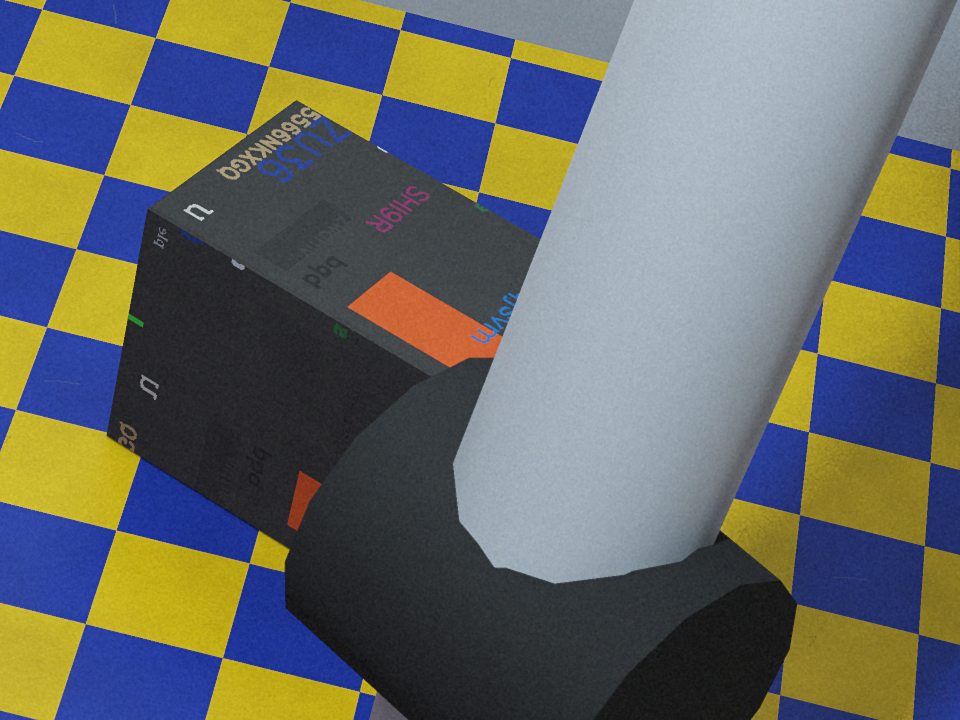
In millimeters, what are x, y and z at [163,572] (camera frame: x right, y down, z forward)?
(-82, 55, 928)

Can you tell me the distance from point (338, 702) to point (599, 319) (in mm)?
289

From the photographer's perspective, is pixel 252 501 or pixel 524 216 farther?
pixel 524 216

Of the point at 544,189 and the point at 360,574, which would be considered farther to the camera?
the point at 544,189

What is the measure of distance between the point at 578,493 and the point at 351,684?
26.7 cm

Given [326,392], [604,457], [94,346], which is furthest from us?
[94,346]

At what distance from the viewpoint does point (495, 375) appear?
26.28 inches

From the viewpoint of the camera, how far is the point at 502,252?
3.035 ft

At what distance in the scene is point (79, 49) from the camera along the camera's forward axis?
1.09m

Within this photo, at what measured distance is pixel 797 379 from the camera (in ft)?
3.41

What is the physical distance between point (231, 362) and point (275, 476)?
0.03m

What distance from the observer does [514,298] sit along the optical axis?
912 mm

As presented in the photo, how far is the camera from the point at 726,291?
0.63 m

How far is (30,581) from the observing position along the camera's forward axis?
0.92 meters

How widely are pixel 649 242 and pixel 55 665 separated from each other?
1.034 feet

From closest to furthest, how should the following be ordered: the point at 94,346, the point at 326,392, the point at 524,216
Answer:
the point at 326,392 → the point at 94,346 → the point at 524,216

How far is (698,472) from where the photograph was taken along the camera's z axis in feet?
2.15

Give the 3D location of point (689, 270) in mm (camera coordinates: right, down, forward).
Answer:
(37, -16, 628)

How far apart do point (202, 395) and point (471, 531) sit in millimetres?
269

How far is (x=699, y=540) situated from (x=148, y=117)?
1.426 feet

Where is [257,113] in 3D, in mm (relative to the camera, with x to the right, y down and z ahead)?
(-67, -74, 1082)

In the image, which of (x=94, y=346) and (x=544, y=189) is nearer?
(x=94, y=346)

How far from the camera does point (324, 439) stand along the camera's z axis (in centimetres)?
91.6
